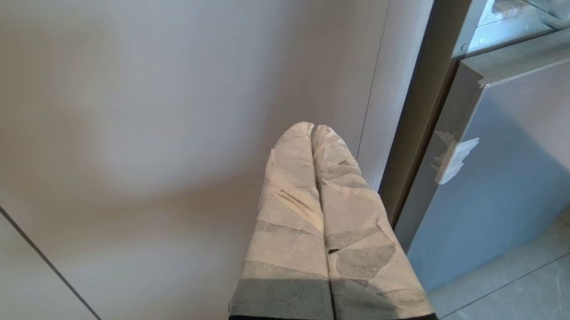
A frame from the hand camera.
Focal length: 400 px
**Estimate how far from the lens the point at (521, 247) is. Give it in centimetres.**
126.1

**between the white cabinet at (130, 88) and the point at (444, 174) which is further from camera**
point at (444, 174)

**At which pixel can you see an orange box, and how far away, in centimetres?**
not found

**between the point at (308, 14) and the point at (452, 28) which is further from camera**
point at (452, 28)

